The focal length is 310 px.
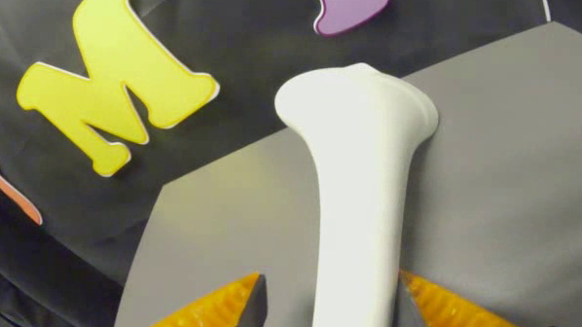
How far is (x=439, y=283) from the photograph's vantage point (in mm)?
124

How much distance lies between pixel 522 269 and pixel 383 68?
0.53 m

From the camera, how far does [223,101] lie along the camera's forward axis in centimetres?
55.6

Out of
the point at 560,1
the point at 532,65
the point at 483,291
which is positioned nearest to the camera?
the point at 483,291

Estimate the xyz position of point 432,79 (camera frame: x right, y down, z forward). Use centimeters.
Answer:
(12.2, -8.5, 24.5)

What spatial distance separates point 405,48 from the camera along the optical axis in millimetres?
523

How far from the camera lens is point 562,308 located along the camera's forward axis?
78mm

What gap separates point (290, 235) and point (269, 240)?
0.69 inches

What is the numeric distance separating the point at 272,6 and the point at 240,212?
39.1 centimetres

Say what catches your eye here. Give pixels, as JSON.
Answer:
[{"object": "white garment steamer", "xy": [354, 188]}]

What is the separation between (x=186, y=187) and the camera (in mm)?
342

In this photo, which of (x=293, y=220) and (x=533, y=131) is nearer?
(x=533, y=131)

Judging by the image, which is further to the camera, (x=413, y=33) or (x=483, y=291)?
(x=413, y=33)

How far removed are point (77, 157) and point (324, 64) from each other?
1.835 feet

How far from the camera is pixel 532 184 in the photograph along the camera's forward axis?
0.13 m

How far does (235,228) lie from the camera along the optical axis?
0.24 meters

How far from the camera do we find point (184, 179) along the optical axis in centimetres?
36.3

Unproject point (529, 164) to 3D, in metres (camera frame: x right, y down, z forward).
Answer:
(0.131, 0.002, 0.136)
